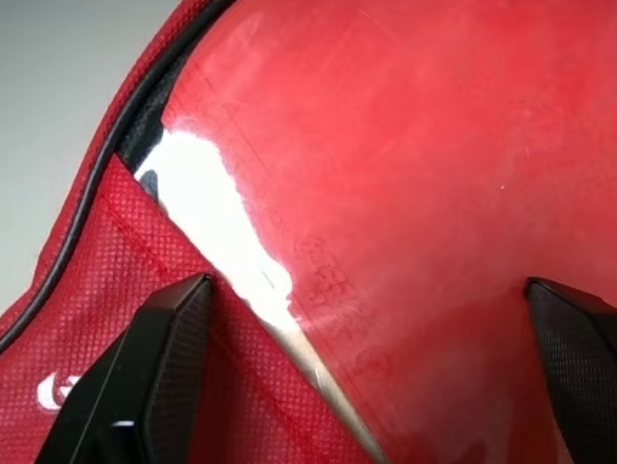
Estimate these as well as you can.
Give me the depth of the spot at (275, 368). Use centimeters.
13.3 cm
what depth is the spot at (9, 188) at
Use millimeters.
153 mm
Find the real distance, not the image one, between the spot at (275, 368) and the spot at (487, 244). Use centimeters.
5.8 cm
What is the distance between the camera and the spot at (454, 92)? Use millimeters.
142 mm
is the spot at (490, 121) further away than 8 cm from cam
yes
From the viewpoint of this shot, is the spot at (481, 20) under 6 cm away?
no
